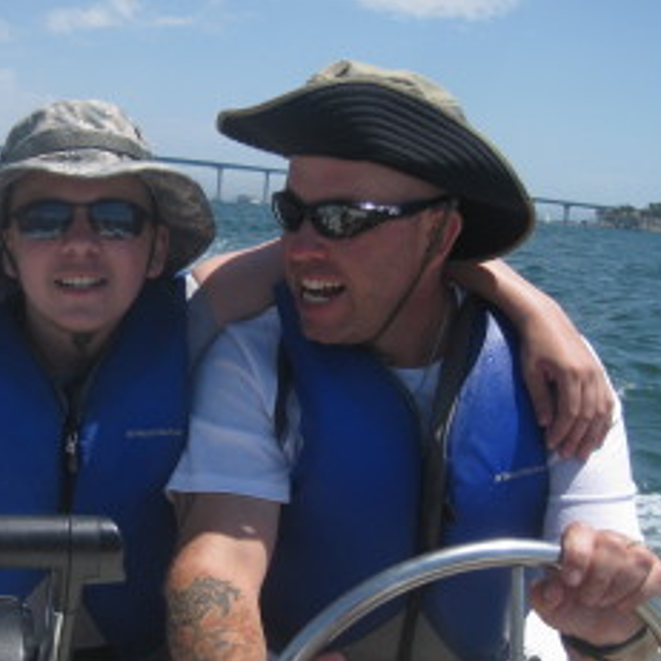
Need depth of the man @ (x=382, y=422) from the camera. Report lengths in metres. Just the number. 1.77
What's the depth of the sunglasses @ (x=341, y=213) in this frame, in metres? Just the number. 1.73
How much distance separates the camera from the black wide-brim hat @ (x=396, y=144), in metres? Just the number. 1.71
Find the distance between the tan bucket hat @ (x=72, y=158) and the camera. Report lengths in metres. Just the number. 1.70
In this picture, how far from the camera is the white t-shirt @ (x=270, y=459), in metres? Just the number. 1.75
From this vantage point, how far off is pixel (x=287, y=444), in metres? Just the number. 1.79
